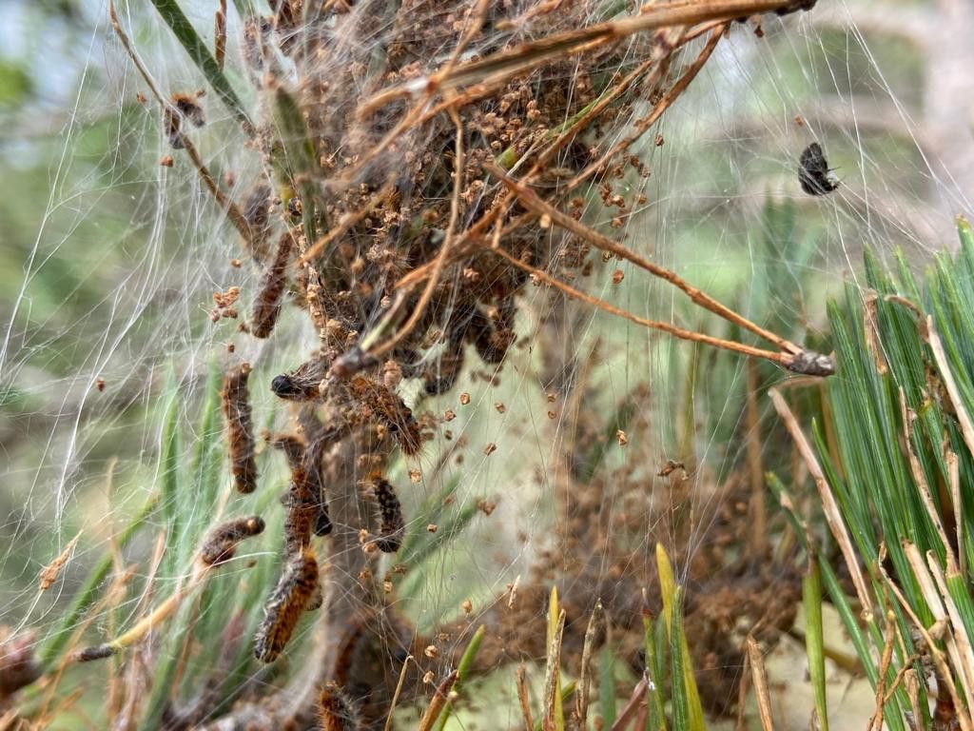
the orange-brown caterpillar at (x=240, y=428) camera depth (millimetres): 182
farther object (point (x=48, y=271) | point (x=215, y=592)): point (x=48, y=271)
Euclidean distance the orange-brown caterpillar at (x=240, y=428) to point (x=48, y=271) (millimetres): 95
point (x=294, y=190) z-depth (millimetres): 163
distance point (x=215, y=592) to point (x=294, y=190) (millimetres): 85
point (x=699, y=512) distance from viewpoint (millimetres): 203
